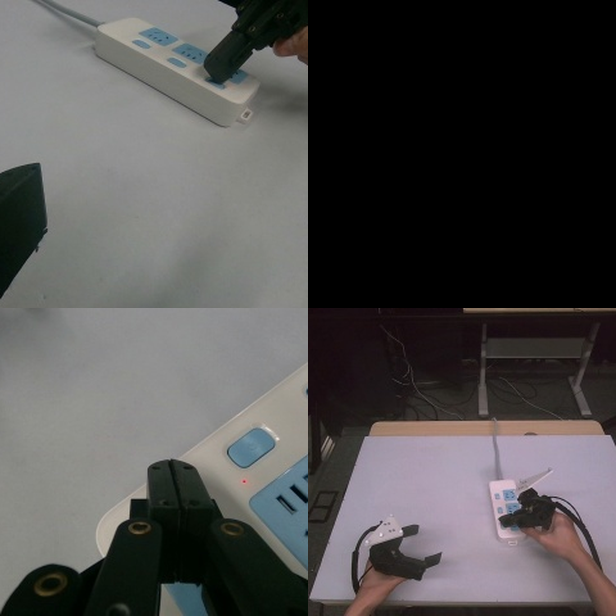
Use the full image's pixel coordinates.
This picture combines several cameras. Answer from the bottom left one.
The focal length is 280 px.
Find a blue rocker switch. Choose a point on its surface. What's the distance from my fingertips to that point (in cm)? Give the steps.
Where the fingertips would meet: at (162, 478), depth ~ 11.2 cm
Blue rocker switch: at (253, 447), depth ~ 11.3 cm
Ahead = object depth - fingertip depth = 11.3 - 11.2 = 0.1 cm
Right of the fingertips ~ 3.7 cm
Down from the fingertips ~ -1.2 cm
Straight-line distance = sqrt(ahead**2 + right**2 + down**2) = sqrt(0.1**2 + 3.7**2 + (-1.2)**2) = 3.9 cm
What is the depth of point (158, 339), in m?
0.188
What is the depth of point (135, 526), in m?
0.072
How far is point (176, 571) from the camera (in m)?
0.078
